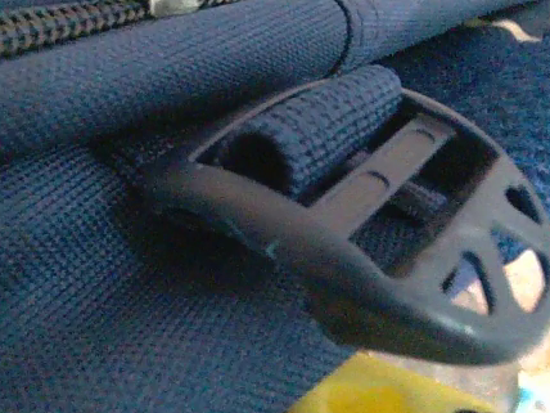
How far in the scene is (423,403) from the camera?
6.9 centimetres

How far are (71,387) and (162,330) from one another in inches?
0.50

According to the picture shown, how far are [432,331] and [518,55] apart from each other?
8.3 centimetres

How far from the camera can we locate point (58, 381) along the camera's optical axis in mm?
58

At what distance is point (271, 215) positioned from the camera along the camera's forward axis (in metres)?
0.062

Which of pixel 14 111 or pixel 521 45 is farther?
pixel 521 45

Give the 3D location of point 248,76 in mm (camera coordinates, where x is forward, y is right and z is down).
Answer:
(82, -4, -21)

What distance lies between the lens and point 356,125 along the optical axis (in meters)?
0.077

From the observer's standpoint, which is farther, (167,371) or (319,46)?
(319,46)

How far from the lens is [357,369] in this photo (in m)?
0.077

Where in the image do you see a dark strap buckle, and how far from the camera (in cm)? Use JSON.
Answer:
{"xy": [366, 305], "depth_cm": 5.8}

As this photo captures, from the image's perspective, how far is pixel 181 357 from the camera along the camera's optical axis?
6.3 cm

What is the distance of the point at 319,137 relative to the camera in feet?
0.235

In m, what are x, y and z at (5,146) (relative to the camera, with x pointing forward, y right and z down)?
(0.060, -0.034, -0.008)

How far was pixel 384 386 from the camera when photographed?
75mm
